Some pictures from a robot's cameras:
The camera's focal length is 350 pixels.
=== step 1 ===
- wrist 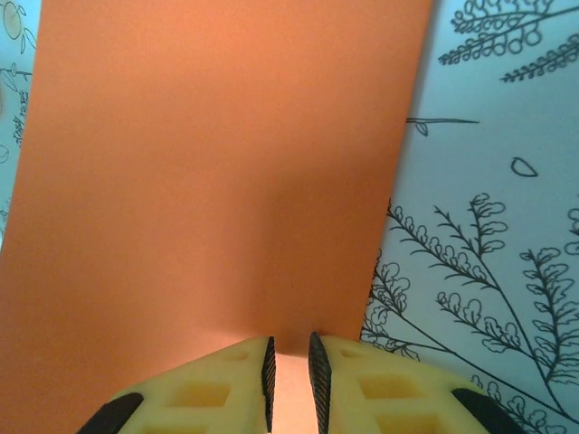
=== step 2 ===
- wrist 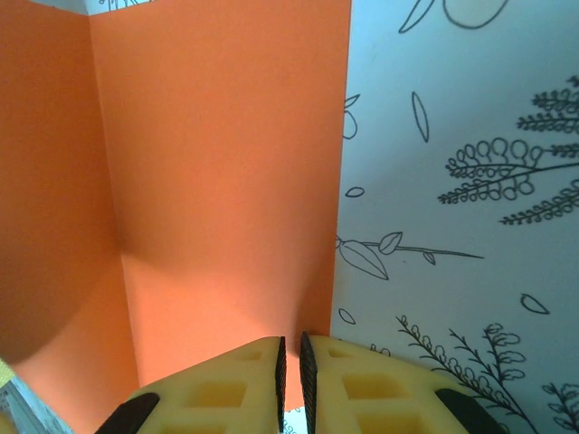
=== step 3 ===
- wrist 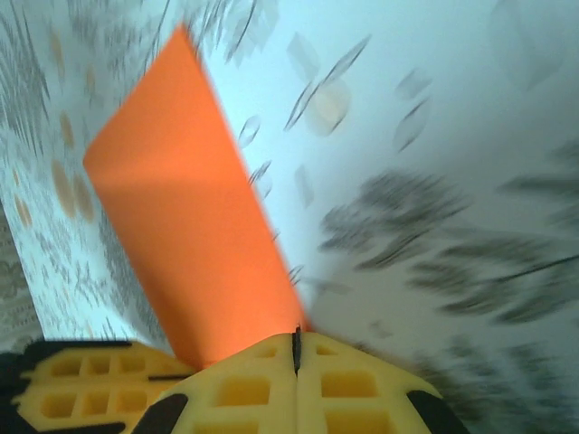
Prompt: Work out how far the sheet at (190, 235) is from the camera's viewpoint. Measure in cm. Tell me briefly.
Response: About 12.6 cm.

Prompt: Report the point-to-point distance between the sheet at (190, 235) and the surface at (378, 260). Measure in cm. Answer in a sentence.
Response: It's about 7.6 cm.

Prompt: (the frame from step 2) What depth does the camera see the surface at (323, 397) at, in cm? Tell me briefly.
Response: About 6.2 cm from the camera.

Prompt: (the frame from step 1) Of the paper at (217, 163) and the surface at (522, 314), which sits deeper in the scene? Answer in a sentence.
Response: The paper at (217, 163) is more distant.

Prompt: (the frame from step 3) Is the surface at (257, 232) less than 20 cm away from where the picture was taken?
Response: Yep.

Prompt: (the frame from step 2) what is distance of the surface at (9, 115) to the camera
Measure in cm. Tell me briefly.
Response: About 9.0 cm from the camera.

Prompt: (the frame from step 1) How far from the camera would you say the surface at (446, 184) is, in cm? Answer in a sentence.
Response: It's roughly 6.4 cm from the lens.

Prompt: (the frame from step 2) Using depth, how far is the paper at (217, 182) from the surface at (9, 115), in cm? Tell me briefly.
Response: Roughly 5.5 cm.

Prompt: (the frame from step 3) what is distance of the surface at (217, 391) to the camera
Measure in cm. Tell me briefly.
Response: Roughly 6.7 cm.

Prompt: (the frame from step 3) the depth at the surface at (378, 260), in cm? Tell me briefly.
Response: 7.3 cm.

